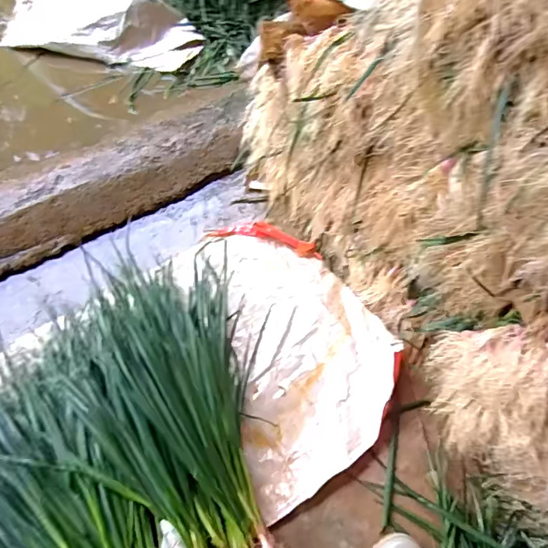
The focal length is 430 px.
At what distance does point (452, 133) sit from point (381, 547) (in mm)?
592

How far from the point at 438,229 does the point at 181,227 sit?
0.577m

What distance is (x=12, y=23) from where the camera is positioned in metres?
1.440

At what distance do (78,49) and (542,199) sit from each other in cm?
135.7

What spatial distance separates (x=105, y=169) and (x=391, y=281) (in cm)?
68.4

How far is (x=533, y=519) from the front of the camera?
0.624 meters

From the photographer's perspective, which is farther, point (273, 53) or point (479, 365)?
point (273, 53)

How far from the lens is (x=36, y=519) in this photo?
638mm

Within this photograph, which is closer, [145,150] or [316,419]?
[316,419]

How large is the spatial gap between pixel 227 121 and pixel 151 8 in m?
0.534

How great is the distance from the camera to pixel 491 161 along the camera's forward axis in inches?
19.62

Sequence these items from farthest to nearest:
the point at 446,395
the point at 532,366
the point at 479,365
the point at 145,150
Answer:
the point at 145,150 → the point at 446,395 → the point at 479,365 → the point at 532,366

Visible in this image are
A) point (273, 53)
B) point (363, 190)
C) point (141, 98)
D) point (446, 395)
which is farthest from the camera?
point (141, 98)

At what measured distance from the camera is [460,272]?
0.664 m

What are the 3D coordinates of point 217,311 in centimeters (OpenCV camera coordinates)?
(-11.1, 7.3, 85.0)

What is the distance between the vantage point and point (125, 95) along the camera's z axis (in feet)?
3.946

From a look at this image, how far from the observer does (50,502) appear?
2.123ft

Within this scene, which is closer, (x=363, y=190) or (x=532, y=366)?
(x=532, y=366)

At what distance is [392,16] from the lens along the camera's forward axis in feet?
2.098

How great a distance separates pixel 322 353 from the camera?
32.17 inches

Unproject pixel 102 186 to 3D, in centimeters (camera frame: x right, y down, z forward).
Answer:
(-39.3, -20.0, 98.7)

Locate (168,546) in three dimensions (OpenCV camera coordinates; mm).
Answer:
(-143, 368, 592)

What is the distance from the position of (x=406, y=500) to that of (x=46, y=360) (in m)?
0.671
